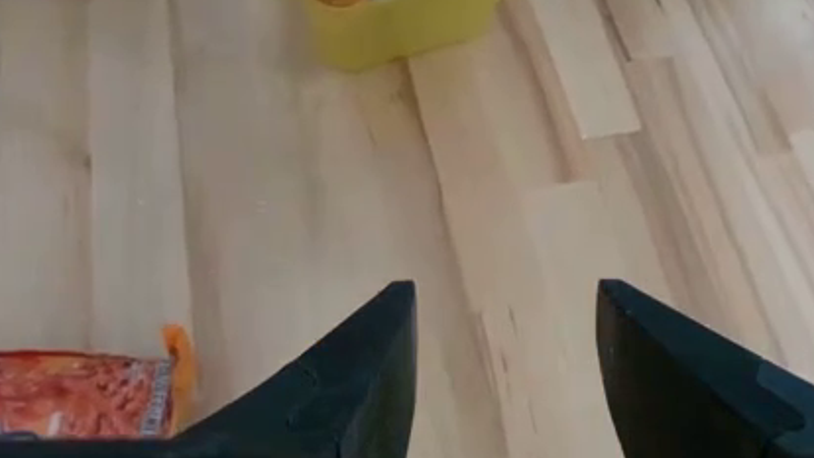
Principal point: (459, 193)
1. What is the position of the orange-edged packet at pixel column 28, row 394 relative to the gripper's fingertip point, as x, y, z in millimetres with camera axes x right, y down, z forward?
(-182, 62, 146)
